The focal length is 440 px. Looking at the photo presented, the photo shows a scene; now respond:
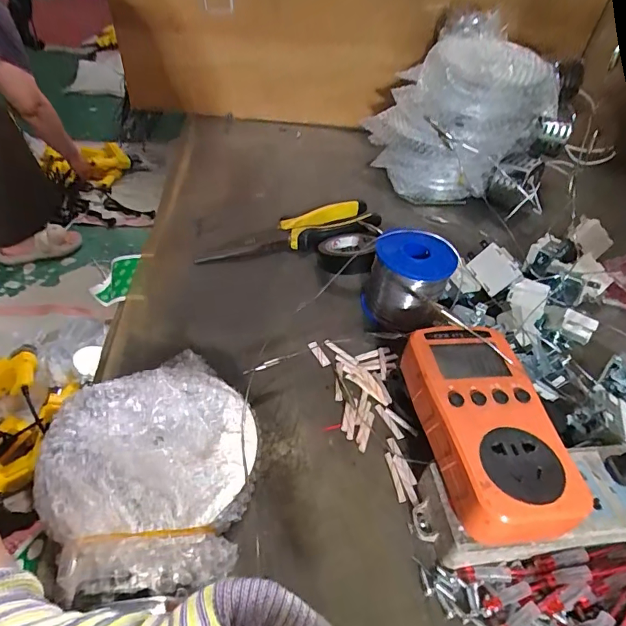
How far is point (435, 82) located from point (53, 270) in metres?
1.36

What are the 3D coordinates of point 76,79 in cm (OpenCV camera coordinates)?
(-111.8, -110.5, 209.4)

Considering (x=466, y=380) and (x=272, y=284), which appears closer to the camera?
(x=466, y=380)

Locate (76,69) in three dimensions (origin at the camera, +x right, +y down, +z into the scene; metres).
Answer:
(-1.081, -1.109, 2.019)

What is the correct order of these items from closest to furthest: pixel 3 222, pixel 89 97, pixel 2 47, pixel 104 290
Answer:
pixel 104 290 < pixel 2 47 < pixel 3 222 < pixel 89 97

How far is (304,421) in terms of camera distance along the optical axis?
1.003ft

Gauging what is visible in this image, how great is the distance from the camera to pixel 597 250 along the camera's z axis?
461 mm

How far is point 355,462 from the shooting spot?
292 mm

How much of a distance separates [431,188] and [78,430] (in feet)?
1.44

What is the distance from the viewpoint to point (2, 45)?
1.11 meters

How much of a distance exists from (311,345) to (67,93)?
202.0 cm

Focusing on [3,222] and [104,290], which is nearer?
[104,290]

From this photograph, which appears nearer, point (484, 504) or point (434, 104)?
point (484, 504)

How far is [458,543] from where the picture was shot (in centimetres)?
23.1

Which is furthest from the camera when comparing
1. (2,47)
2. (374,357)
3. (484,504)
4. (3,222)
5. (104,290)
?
(3,222)

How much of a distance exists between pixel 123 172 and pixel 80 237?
0.35 metres

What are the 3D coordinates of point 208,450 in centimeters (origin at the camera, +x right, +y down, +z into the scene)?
(-6.2, 8.1, 26.0)

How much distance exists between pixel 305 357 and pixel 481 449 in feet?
0.50

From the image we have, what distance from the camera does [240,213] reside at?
1.468 feet

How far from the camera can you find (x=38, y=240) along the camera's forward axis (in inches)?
54.89

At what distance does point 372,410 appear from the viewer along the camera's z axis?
31.9 centimetres

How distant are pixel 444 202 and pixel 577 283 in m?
0.19

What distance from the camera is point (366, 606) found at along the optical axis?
23.4cm
